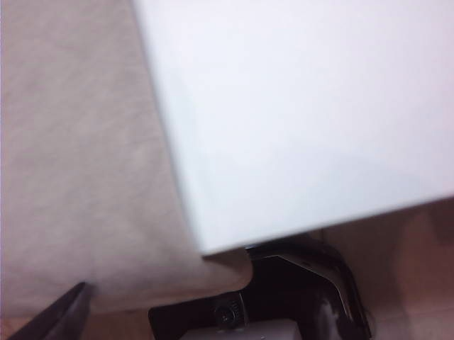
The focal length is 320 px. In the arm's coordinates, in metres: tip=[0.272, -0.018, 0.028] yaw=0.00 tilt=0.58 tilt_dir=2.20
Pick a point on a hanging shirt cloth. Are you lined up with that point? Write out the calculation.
Hanging shirt cloth: at (78, 163)
Going straight down, the gripper lands at: (201, 293)
Offset right in the picture: about -0.042 m
Offset up in the picture: about 0.038 m
Picture right, in the arm's axes = (cos(yaw), sin(yaw)) = (cos(0.00), sin(0.00)) = (1.000, 0.000)
Picture up, in the arm's axes = (-sin(yaw), cos(yaw)) = (0.000, 1.000)
Move = offset right * picture right + offset up * picture up = -0.042 * (1.000, 0.000) + 0.038 * (0.000, 1.000) = (-0.042, 0.038) m
Goal = tip + move = (0.272, -0.018) + (-0.042, 0.038) = (0.230, 0.020) m
Distance to move = sqrt((-0.042)^2 + 0.038^2) = 0.057 m
Lined up (within 0.02 m)? 0.057 >= 0.02, so no
